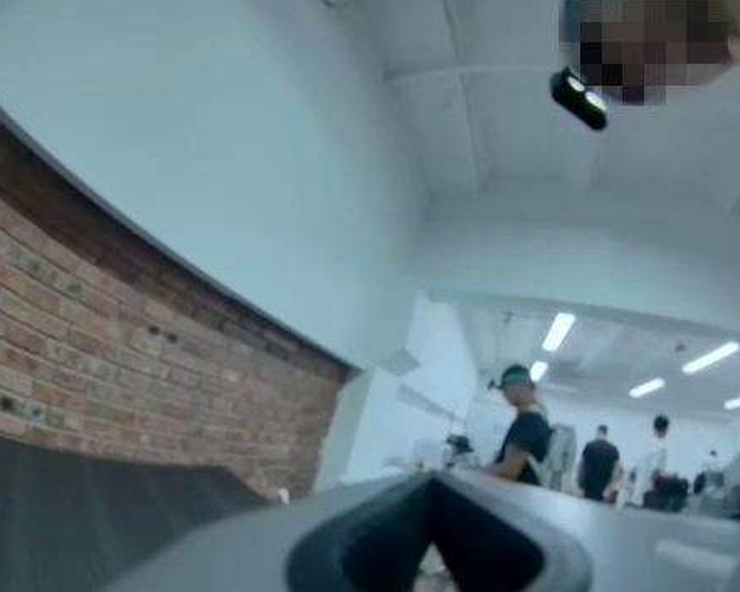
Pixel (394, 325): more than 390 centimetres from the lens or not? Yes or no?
no
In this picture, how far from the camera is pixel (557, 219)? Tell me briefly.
Depth: 166 centimetres.
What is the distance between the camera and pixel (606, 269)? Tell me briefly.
Maybe 129 centimetres.
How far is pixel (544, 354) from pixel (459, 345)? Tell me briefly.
Around 199 centimetres.
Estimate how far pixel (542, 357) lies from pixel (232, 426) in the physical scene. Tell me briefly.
~523 centimetres
